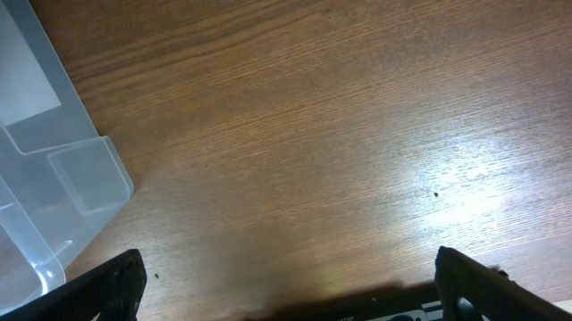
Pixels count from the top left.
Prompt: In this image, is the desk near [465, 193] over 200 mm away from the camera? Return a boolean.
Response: True

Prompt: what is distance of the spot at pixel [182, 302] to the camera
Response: About 364 mm from the camera.

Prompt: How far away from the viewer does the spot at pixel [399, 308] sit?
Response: The spot at pixel [399, 308] sits about 327 mm away.

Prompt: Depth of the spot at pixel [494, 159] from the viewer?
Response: Somewhere near 286 mm.

